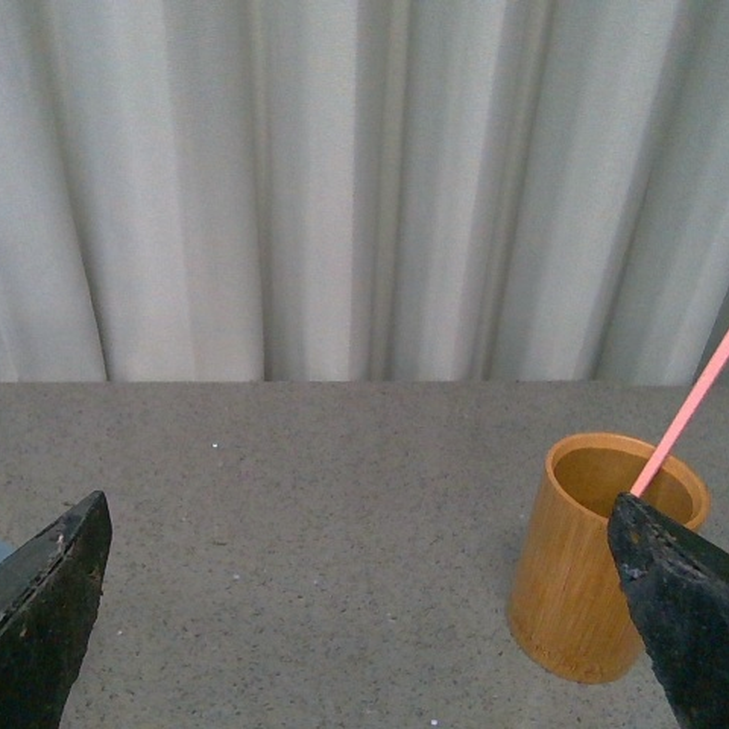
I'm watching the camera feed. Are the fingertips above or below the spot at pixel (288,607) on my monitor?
above

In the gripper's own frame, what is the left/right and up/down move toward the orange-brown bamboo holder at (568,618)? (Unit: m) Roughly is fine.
0.15 m to the right, then 0.22 m down

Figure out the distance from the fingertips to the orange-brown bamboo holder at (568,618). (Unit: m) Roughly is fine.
roughly 0.31 m

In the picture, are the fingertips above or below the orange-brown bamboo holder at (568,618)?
above

